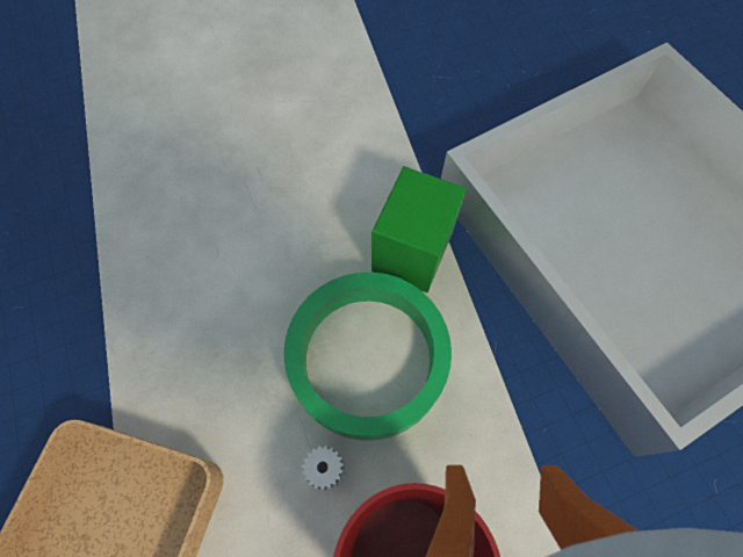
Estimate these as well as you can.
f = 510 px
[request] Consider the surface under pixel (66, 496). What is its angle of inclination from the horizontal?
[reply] 0°
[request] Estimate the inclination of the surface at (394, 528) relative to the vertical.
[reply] 90°
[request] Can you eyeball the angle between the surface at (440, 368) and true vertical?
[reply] 90°
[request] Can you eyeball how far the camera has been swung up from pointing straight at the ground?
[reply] 23°
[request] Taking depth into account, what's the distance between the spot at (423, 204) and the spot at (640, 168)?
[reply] 7 inches
